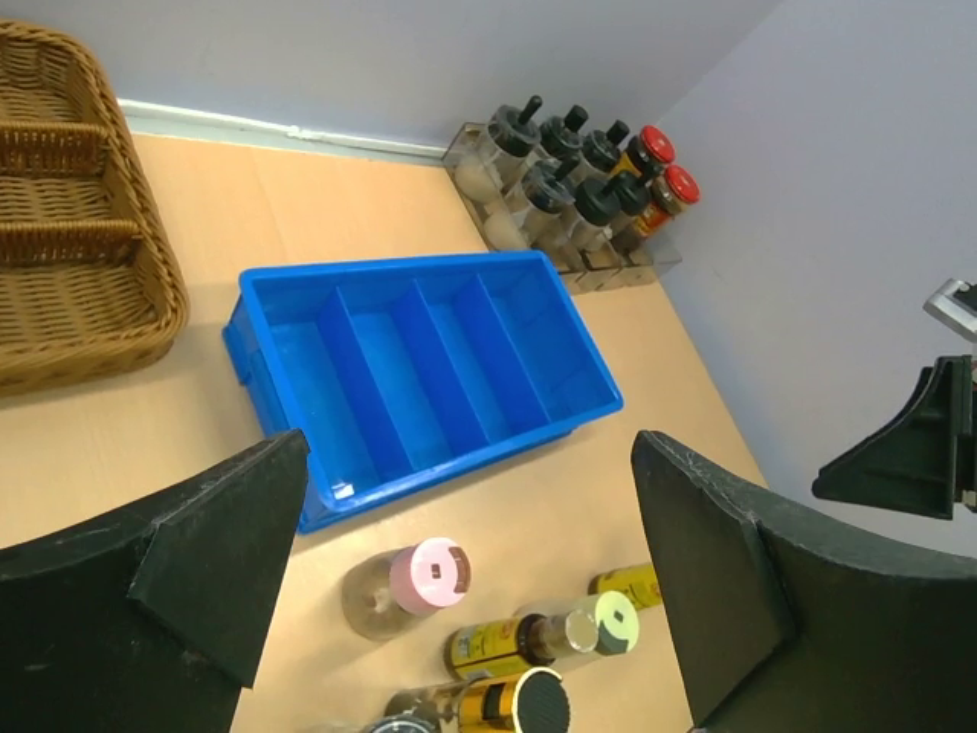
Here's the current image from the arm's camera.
> How far is the pink-lidded jar at (x=402, y=587) beyond where the jaws currently end, along the gripper axis in inches? Roughly is fine.
Something like 2 inches.
> State the lateral offset of the pink-lidded jar at (x=402, y=587) with respect to the gripper tips. Answer in inches. Roughly is fine.
2 inches left, approximately.
> For alignment with the wicker basket at (x=93, y=297), what lateral step should the arm take in inches? Roughly is fine.
Something like 12 inches left.
> What is the remaining forward travel for the fingers to reach the wicker basket at (x=93, y=297) in inches? Roughly is fine.
The wicker basket at (x=93, y=297): 10 inches.
